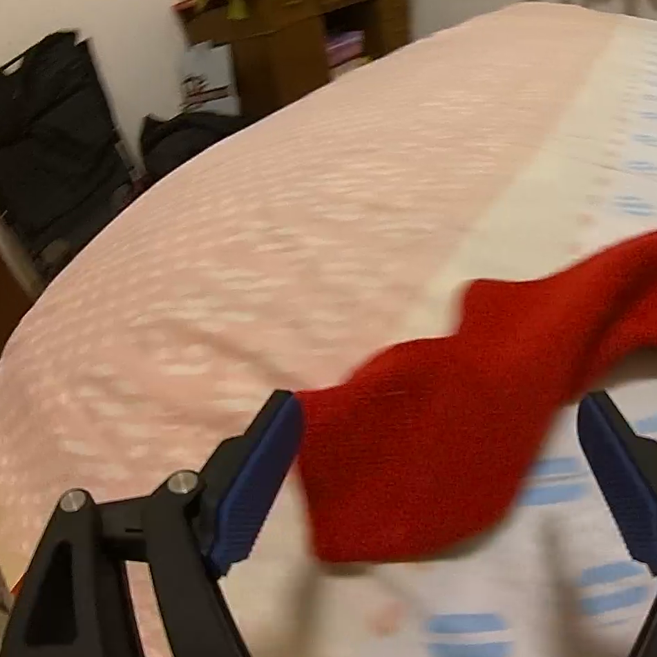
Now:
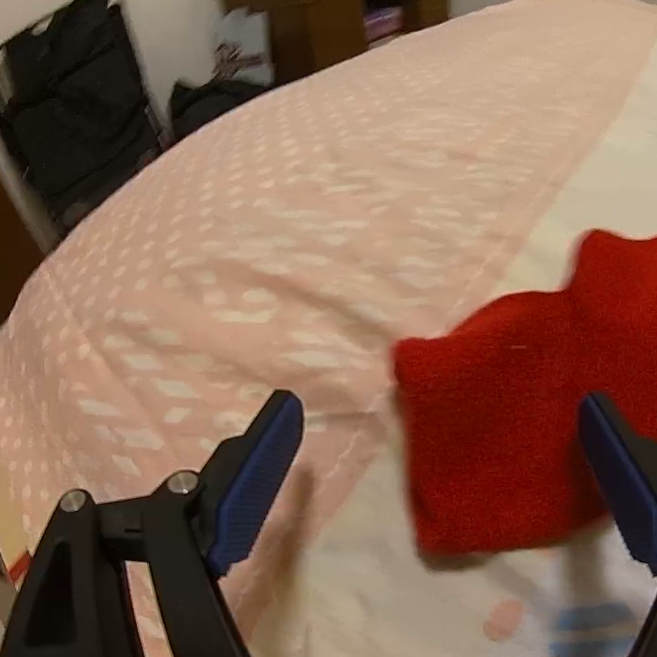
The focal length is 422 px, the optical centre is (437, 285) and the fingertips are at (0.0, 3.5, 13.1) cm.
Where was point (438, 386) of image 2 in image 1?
[326, 428]
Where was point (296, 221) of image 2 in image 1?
[229, 281]
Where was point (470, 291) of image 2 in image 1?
[367, 341]
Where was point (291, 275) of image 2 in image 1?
[223, 332]
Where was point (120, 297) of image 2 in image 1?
[90, 352]
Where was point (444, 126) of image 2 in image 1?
[366, 176]
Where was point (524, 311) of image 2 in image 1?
[399, 361]
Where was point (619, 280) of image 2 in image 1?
[495, 326]
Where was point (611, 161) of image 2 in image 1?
[524, 196]
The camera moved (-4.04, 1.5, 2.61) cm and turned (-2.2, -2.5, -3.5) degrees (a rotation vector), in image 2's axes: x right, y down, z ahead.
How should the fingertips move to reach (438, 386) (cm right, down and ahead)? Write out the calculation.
Match in image 1: (326, 428)
Lens distortion: too large to triangulate
Depth ≈ 11.6 cm
Right of the camera = (x - centre x) × depth / focal length = (438 - 437) × 11.6 / 422 = 0.0 cm
Down from the camera = (y - centre y) × depth / focal length = (386 - 285) × 11.6 / 422 = 2.8 cm
Offset = (right, down, depth) - fingertips = (0.0, 2.8, 11.6) - (0.0, 3.5, 13.1) = (0.0, -0.7, -1.5) cm
Would closing now pinch that exact spot? maybe
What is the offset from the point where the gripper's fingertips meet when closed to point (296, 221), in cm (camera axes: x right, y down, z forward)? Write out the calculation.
Match in image 1: (229, 281)
Lens distortion: too large to triangulate
Depth ≈ 21.2 cm
Right of the camera ≈ -7.4 cm
Down from the camera ≈ -3.4 cm
Offset = (right, down, depth) - fingertips = (-7.4, -3.4, 21.2) - (0.0, 3.5, 13.1) = (-7.4, -6.9, 8.1) cm
Would closing now pinch that exact spot? no
